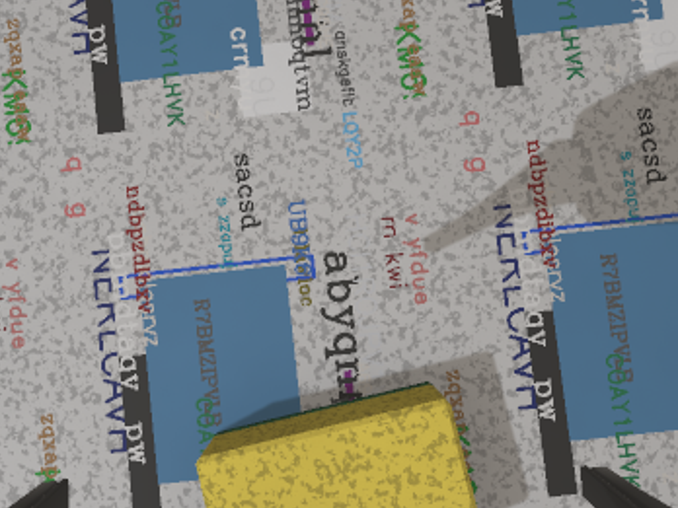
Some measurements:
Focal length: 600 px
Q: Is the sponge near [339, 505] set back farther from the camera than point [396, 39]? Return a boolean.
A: False
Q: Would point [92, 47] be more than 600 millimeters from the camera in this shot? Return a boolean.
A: False
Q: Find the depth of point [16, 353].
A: 274 millimeters.
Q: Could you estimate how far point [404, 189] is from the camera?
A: 280 millimeters.
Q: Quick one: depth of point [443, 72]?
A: 282 millimeters.
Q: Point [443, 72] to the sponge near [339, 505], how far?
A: 194 millimeters.
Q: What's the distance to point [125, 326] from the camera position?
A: 275 millimeters.
